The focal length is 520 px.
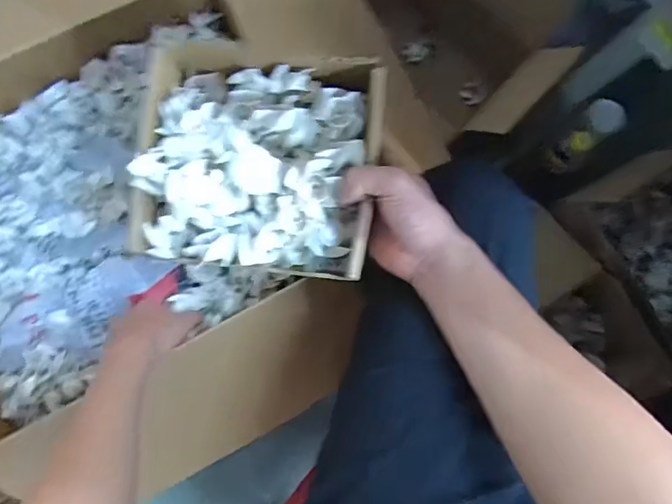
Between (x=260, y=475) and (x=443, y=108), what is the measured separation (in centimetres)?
78.8

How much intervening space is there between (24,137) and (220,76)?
0.400 metres

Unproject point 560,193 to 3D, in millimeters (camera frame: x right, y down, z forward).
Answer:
(400, -105, 932)

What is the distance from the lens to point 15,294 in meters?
0.693

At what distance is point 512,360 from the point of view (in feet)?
1.195

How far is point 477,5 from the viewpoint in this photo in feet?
3.179

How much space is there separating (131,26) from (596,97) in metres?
0.732

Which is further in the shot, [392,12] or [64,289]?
[392,12]

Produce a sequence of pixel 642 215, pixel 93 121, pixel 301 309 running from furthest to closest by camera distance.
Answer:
pixel 642 215 > pixel 93 121 > pixel 301 309

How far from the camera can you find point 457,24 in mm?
1000

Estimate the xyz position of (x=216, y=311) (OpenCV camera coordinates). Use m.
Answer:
(-0.166, 0.083, 0.729)

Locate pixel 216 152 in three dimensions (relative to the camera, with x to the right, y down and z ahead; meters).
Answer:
(-0.099, -0.083, 0.436)

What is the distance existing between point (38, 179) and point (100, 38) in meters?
0.208

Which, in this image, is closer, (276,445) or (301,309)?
(301,309)

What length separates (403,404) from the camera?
16.57 inches

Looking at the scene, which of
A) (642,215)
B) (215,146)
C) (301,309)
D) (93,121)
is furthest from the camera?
(642,215)

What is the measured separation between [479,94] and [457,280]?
2.349 ft

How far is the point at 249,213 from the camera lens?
463 mm

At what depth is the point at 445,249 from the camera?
0.407m

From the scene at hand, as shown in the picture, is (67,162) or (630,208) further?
(630,208)

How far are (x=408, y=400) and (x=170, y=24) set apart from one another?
576mm

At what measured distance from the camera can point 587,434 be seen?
0.320 m

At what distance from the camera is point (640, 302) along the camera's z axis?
0.762 m
